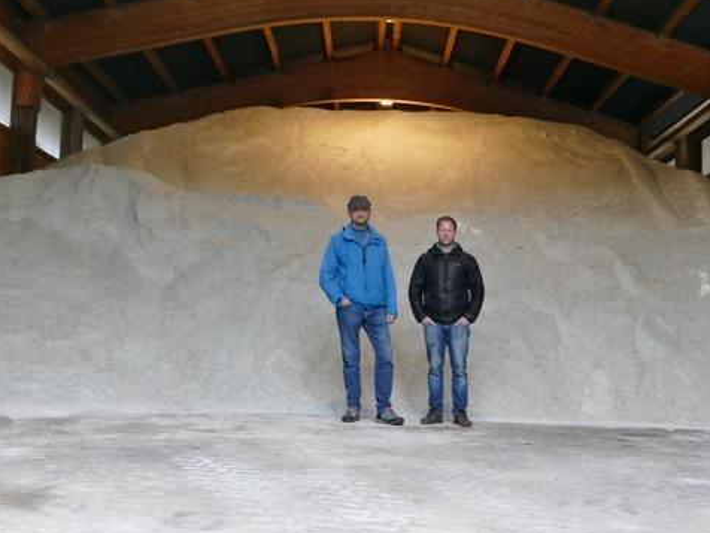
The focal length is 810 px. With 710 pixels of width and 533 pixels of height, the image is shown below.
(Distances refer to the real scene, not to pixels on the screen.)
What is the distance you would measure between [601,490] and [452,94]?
43.8 ft

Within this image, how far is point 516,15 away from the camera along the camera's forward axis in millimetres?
12074

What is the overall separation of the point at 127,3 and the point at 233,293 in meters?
6.35

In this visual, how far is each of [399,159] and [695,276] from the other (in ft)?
16.1

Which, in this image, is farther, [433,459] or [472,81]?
[472,81]

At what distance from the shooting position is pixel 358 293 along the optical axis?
17.9 feet

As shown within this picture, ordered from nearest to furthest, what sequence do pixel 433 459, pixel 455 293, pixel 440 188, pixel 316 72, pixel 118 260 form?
pixel 433 459, pixel 455 293, pixel 118 260, pixel 440 188, pixel 316 72

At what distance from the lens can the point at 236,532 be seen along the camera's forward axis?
7.08 feet

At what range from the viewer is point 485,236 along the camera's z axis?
898 centimetres

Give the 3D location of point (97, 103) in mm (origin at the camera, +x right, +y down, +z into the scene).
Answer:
(-4624, -2921, 14826)

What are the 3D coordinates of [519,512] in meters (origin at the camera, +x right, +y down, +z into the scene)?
(0.51, 0.76, 2.49)

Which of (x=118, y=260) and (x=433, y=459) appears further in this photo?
(x=118, y=260)

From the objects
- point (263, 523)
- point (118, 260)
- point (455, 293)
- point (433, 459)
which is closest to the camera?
point (263, 523)

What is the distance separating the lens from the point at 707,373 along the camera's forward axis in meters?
6.26

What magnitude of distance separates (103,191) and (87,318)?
2818mm

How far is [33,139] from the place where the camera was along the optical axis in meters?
12.2

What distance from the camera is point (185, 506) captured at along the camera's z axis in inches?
96.3

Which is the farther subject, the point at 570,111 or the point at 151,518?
the point at 570,111

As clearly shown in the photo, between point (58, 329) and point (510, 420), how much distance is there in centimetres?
390

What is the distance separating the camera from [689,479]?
3.12 metres

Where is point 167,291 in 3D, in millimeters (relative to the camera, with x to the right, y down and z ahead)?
(-1786, 244, 7810)

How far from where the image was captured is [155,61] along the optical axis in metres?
14.1

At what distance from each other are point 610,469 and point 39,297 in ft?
18.7
